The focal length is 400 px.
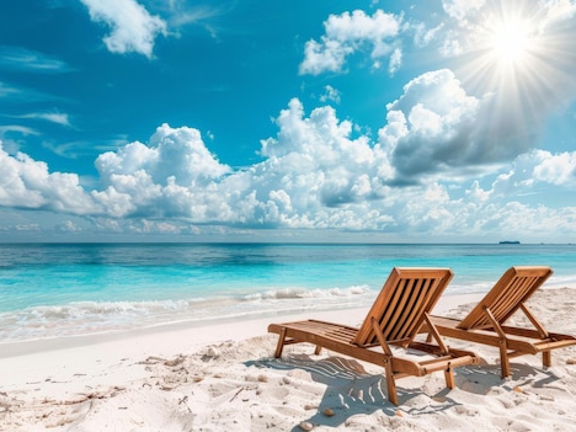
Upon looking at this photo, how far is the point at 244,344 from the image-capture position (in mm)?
5885

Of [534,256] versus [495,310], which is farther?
[534,256]

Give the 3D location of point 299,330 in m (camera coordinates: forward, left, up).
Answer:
(4.78, -0.14, -1.37)

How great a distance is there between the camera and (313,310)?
10.2 metres

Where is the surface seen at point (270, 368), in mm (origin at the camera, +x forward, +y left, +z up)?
(4547, 205, -1744)

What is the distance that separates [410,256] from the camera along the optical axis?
60106mm

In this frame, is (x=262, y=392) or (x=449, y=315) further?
(x=449, y=315)

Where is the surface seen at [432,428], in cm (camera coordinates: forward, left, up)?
(306, -110, -163)

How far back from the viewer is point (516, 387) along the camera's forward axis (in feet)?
13.4

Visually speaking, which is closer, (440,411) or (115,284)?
(440,411)

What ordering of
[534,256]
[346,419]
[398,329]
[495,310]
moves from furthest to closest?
[534,256], [495,310], [398,329], [346,419]

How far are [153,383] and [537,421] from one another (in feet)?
11.7

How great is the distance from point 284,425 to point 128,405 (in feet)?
4.55

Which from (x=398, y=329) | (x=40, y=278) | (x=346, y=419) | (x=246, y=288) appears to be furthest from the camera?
(x=40, y=278)

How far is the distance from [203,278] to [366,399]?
1909 cm

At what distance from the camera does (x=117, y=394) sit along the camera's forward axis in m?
3.74

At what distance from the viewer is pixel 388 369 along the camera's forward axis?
11.9 ft

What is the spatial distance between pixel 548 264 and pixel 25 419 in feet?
145

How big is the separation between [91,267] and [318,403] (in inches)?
1243

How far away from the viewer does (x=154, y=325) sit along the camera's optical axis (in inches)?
332

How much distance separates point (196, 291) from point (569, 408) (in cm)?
1419

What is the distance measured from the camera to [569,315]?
311 inches

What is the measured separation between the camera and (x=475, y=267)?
31356 millimetres
